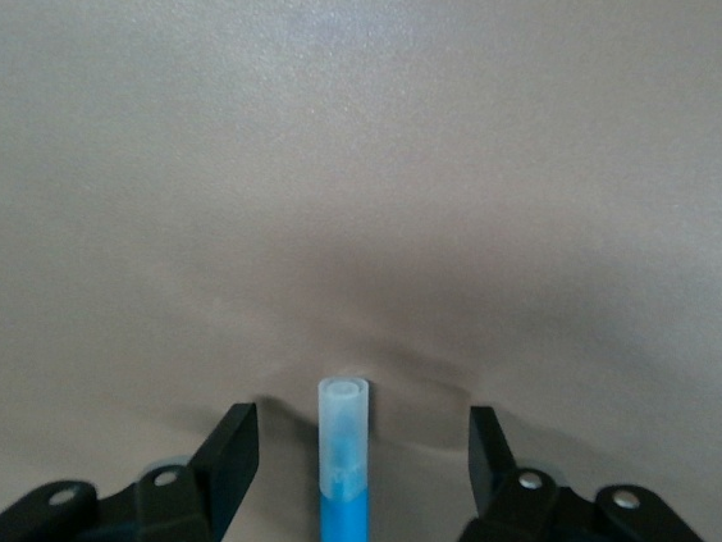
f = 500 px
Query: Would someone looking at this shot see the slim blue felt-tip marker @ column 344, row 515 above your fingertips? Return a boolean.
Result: false
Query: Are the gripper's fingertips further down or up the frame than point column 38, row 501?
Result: up
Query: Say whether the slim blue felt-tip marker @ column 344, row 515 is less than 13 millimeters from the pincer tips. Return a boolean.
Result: false
